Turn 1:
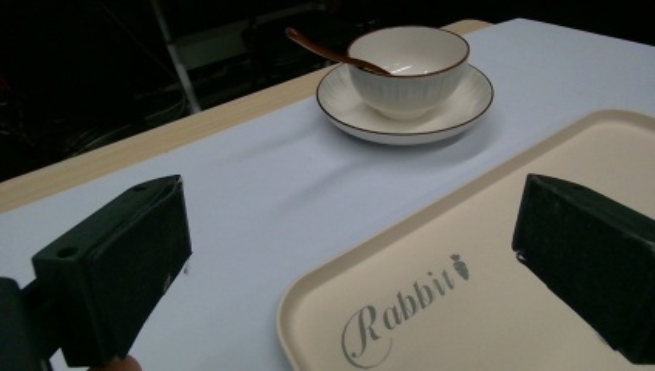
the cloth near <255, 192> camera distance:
0.302 metres
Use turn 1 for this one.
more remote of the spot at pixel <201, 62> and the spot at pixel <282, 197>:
the spot at pixel <201, 62>
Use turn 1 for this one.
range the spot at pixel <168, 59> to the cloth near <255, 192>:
1.726 metres
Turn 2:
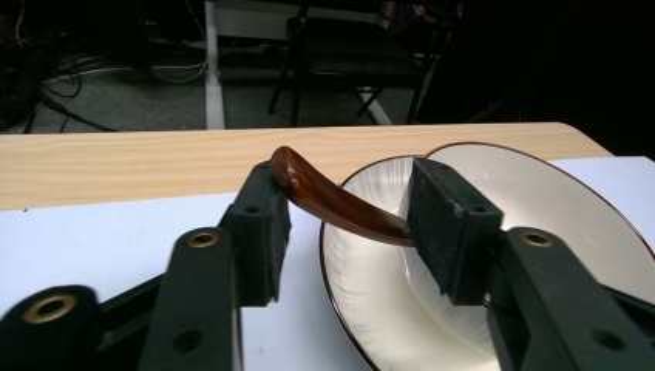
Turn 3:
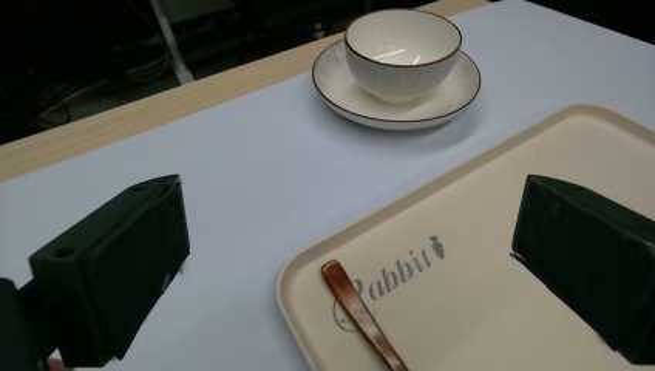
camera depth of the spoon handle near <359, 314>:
0.226 metres
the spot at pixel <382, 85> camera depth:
0.320 metres
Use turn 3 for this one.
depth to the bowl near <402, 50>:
0.373 metres
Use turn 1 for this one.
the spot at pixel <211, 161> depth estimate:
0.342 metres
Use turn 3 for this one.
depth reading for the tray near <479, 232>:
0.265 metres
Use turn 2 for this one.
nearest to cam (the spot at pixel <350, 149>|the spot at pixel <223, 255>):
the spot at pixel <223, 255>
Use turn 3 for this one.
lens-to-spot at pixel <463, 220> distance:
0.273 metres
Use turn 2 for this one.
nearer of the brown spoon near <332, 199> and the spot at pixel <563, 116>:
the brown spoon near <332, 199>
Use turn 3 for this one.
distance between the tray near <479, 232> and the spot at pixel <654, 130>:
0.218 metres
